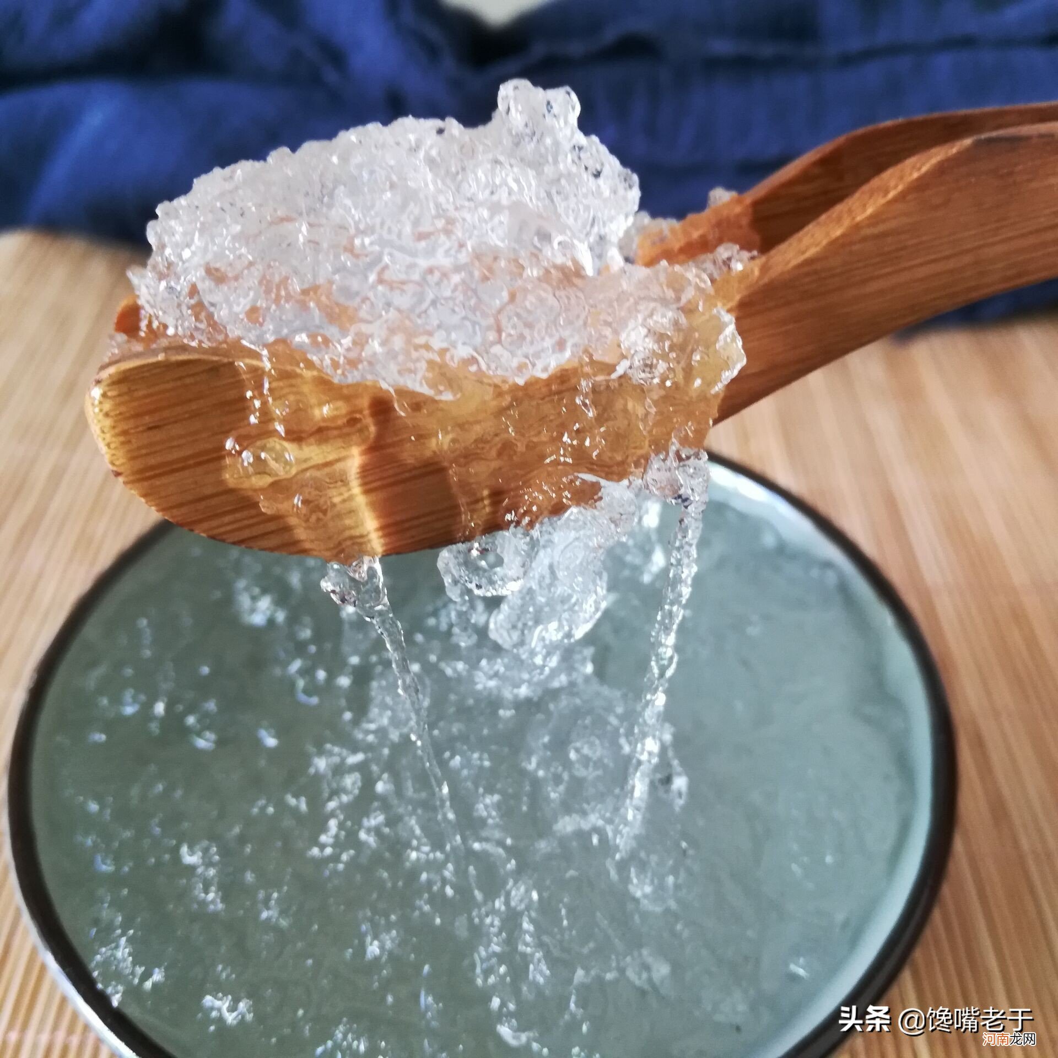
Prompt: Please, the length of the gelatinous dessert near x=419, y=335?
[A] 7.5 cm [B] 4.7 cm
Response: A

